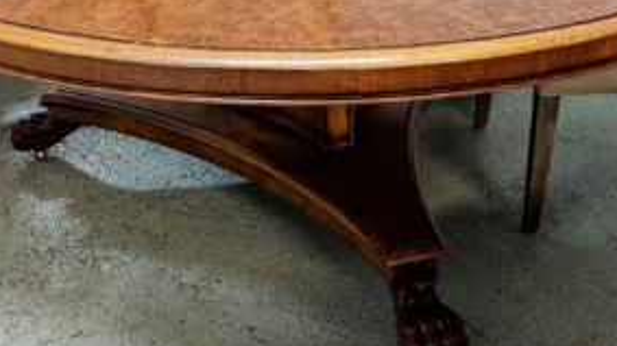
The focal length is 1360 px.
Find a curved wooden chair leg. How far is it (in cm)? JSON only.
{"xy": [539, 157], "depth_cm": 261.9}
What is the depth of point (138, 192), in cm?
285.5
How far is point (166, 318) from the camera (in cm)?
249.4
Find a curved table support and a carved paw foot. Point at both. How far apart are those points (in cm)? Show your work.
Curved table support: at (304, 179), depth ≈ 254.4 cm
Carved paw foot: at (426, 320), depth ≈ 235.4 cm
Difference across the image ≈ 31.5 cm
Depth difference = 254.4 − 235.4 = 19.0 cm
Straight-line distance = √(difference across the image² + depth difference²) = √(31.5² + 19.0²) = 36.8 cm
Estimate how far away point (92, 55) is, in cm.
180.3
